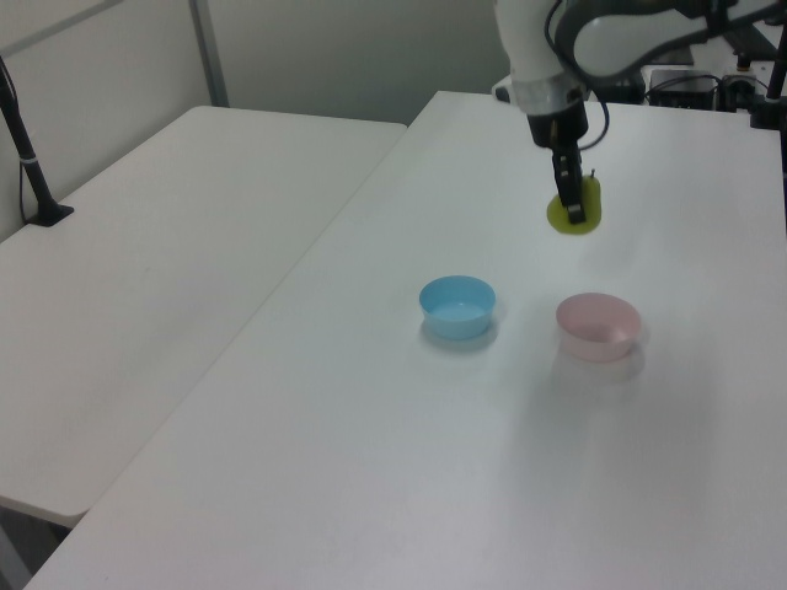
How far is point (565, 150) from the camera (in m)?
0.99
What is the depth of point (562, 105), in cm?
94.6
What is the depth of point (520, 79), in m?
0.94
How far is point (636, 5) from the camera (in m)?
0.78
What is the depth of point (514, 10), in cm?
88.4
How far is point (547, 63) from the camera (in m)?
0.92
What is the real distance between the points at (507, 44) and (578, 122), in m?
0.14
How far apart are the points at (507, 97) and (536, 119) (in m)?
0.06
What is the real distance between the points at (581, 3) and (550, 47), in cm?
10.0
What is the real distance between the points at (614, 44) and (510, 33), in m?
0.15
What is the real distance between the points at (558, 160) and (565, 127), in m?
0.05
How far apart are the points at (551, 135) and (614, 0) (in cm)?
22.1
